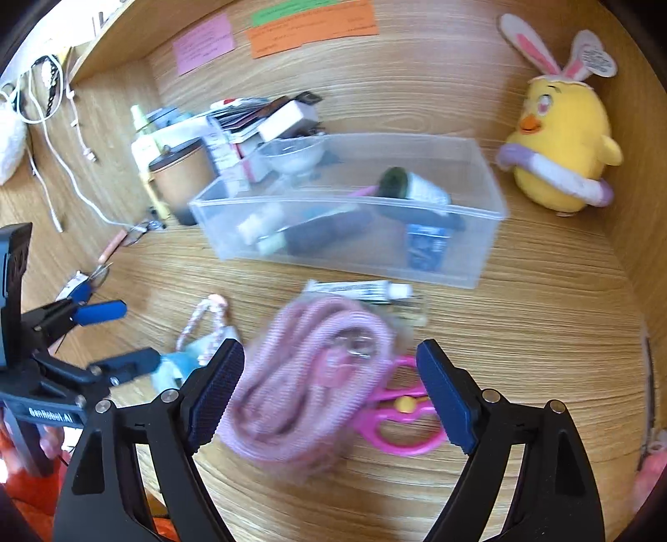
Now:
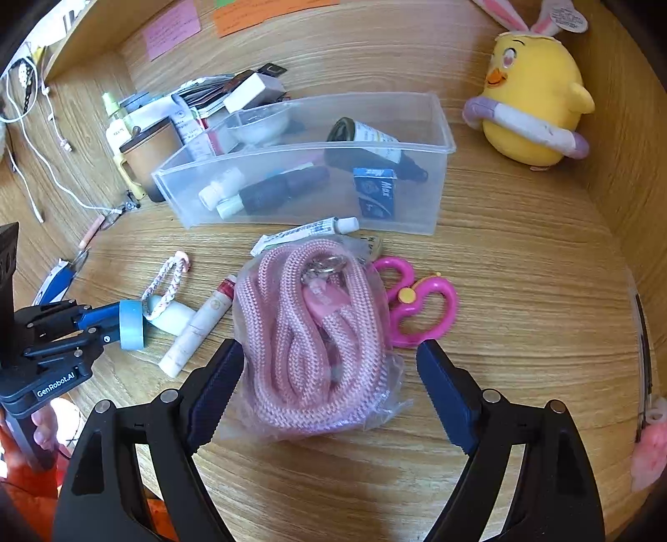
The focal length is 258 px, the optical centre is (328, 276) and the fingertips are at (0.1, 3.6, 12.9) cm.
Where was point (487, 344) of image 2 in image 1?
[520, 394]
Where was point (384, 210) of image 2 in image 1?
[431, 264]
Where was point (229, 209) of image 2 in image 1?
[270, 246]
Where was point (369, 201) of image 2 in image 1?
[419, 255]
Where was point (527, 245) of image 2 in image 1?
[553, 297]
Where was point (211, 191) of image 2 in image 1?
[250, 226]
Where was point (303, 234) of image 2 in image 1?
[354, 294]
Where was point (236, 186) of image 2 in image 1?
[277, 224]
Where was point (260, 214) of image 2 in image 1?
[303, 255]
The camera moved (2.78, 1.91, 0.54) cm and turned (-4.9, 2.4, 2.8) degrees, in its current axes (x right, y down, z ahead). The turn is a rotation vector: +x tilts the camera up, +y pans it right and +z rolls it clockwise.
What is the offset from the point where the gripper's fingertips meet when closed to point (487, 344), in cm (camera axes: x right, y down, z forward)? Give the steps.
Same point in image 1: (520, 394)
Lens distortion: too large to triangulate
Depth by eye ≈ 12.1 cm
Right of the camera ≈ 8.9 cm
Down from the camera ≈ 3.8 cm
Offset = (right, down, depth) − fingertips = (8.9, 3.8, 12.1) − (0.1, 3.6, 12.9) = (8.8, 0.2, -0.8) cm
Would closing now pinch that exact spot? no
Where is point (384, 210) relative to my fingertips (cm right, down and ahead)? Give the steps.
Same point in image 1: (431, 264)
Lens distortion: too large to triangulate
Depth by eye ≈ 17.3 cm
Right of the camera ≈ 3.9 cm
Down from the camera ≈ -4.6 cm
Offset = (right, down, depth) − fingertips = (3.9, -4.6, 17.3) − (0.1, 3.6, 12.9) = (3.8, -8.2, 4.4) cm
Would closing now pinch that exact spot? no
